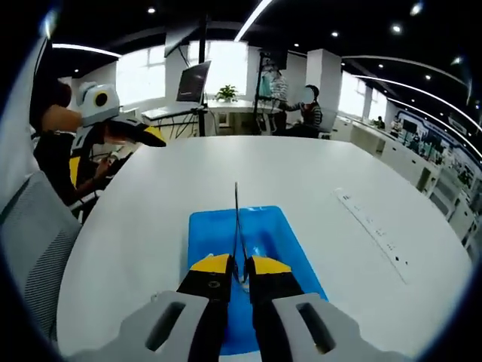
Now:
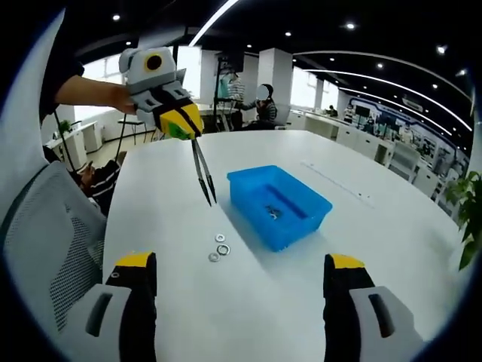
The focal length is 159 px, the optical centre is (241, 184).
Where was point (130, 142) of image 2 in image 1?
[168, 131]
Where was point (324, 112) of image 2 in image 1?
[372, 123]
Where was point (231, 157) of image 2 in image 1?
[240, 174]
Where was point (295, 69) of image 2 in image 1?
[344, 73]
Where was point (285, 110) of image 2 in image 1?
[331, 116]
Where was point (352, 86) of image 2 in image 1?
[400, 97]
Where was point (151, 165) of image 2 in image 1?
[146, 172]
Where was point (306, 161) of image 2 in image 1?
[341, 189]
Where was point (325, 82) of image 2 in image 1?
[374, 91]
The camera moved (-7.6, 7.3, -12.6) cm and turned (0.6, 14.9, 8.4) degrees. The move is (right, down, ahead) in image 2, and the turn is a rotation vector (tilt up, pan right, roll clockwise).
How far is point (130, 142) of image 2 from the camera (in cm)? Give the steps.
Same point in image 1: (168, 131)
Lens distortion: too large to triangulate
Depth ≈ 300.7 cm
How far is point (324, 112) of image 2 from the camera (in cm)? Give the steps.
Same point in image 1: (372, 123)
Lens distortion: too large to triangulate
Depth ≈ 453.0 cm
